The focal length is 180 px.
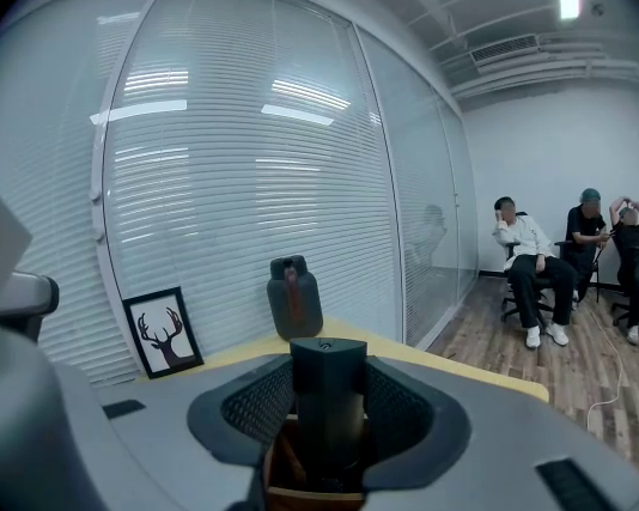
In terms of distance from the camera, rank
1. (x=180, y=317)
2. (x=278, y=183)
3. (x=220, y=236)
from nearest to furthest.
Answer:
1. (x=180, y=317)
2. (x=220, y=236)
3. (x=278, y=183)

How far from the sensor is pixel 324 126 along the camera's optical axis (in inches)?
25.47

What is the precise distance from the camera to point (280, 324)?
0.45 metres

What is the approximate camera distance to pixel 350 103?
0.71 meters

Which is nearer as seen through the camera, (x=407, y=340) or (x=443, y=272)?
(x=407, y=340)

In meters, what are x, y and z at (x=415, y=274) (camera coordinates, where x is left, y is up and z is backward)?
(-0.577, -0.110, -0.991)

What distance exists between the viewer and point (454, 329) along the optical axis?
4.172 ft

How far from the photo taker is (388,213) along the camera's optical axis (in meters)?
0.85

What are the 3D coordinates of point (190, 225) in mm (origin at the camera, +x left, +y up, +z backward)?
(345, 84, -432)

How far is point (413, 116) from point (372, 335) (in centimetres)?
144.0

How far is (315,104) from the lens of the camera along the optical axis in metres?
0.62

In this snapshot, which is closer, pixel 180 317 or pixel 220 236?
pixel 180 317

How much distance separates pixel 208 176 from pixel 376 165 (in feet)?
2.31

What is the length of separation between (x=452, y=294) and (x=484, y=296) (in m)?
0.70

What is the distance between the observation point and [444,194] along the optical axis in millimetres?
1258

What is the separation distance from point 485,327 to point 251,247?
188.6 cm

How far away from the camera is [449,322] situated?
54.59 inches

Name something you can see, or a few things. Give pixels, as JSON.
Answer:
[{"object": "brown wooden box", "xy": [306, 509]}, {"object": "black remote control", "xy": [329, 414]}]
